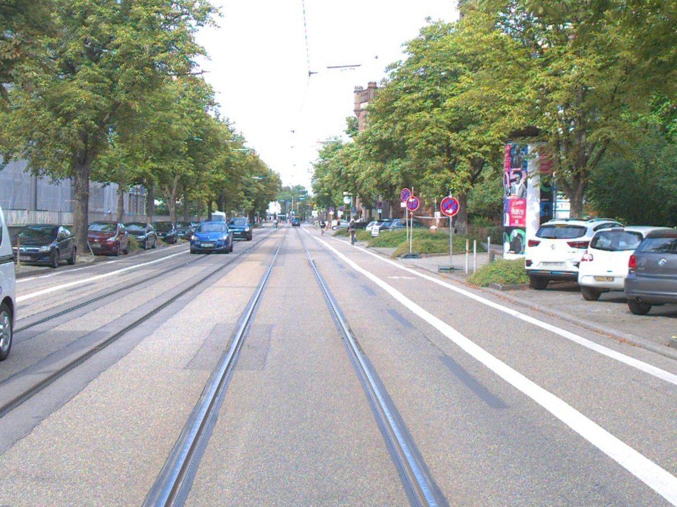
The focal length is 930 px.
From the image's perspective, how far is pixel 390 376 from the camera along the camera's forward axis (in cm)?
922

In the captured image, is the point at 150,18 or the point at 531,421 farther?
the point at 150,18

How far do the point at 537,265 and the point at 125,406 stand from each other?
15.9 meters

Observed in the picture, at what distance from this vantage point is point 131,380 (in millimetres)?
8821

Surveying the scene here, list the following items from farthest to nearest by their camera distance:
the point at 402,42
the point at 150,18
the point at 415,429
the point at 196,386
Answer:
the point at 402,42 > the point at 150,18 > the point at 196,386 > the point at 415,429

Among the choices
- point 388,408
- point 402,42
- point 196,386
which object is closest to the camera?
point 388,408

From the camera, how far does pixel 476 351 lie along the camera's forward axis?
11.4 meters

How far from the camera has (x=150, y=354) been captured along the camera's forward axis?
1048 centimetres

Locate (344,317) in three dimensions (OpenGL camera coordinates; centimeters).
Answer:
(10, -96, -1481)

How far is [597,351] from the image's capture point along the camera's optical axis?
38.4 ft

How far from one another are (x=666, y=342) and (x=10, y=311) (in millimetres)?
8261

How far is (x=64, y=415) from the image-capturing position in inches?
280

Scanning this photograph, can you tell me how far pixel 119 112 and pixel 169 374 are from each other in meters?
33.9

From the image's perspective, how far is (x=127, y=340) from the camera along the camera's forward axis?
11692 mm

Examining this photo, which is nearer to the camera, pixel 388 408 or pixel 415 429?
pixel 415 429

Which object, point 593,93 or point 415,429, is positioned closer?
point 415,429

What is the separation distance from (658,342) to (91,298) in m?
10.5

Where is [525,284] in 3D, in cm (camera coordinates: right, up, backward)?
(452, -71, -2279)

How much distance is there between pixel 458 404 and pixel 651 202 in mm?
29729

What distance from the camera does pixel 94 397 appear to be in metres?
7.90

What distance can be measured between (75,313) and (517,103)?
17.8 meters

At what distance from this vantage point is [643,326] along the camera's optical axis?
1443cm

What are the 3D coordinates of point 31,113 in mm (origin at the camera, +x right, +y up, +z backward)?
(-10910, 4743, -32509)
